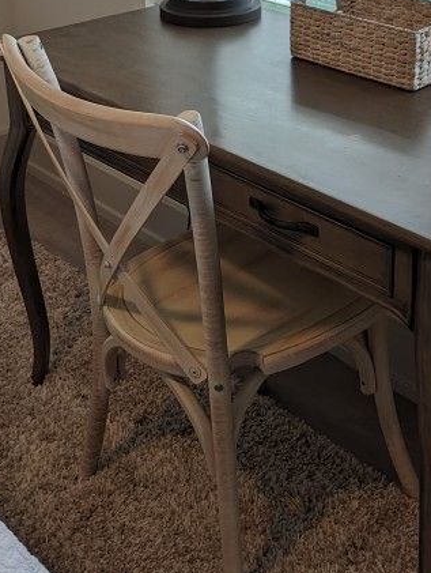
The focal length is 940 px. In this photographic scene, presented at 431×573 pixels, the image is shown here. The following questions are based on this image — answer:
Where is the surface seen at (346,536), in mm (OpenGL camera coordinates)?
(229, -427, -1690)

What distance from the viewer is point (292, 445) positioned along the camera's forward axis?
190cm

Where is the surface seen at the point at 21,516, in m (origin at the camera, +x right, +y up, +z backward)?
(-0.34, -0.40, -1.79)

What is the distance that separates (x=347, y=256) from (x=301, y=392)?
904 millimetres

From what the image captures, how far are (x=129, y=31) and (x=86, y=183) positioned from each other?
1.54ft

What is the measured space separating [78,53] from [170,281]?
455mm

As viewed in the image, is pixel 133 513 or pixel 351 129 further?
pixel 133 513

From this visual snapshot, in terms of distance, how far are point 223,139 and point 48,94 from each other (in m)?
0.25

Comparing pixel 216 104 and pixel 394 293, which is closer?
pixel 394 293

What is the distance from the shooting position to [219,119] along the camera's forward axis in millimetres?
1383

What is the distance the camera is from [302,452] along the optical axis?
1.88 metres

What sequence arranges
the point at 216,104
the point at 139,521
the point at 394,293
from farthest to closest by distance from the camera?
the point at 139,521 → the point at 216,104 → the point at 394,293

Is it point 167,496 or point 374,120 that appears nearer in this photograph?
point 374,120

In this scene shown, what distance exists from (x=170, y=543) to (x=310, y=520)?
0.25 metres

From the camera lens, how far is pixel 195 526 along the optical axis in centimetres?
174

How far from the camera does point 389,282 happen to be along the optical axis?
1.16 meters

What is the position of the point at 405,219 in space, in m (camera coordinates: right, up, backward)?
(0.22, 0.08, -1.09)

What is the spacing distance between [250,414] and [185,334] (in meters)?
0.58

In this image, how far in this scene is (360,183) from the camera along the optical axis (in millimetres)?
1177

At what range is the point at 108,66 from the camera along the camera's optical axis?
5.33 ft

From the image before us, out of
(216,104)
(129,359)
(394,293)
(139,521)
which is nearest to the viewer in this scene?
(394,293)

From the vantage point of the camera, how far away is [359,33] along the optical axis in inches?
57.5

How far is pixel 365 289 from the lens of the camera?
120cm
